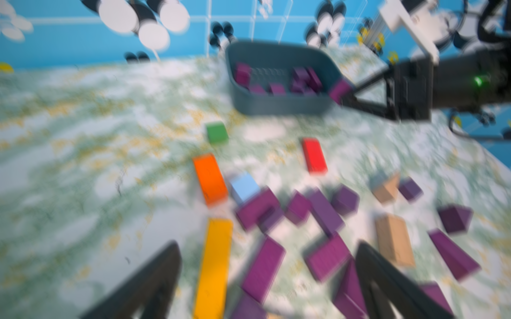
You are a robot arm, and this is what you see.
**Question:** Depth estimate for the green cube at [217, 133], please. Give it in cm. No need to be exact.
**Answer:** About 30 cm.

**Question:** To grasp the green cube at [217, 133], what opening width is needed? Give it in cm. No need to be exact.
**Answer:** About 3 cm.

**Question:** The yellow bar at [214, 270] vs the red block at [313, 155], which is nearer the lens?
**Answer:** The yellow bar.

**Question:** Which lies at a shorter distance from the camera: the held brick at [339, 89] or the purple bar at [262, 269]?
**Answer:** The purple bar.

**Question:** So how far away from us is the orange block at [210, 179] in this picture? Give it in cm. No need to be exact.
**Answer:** About 24 cm.

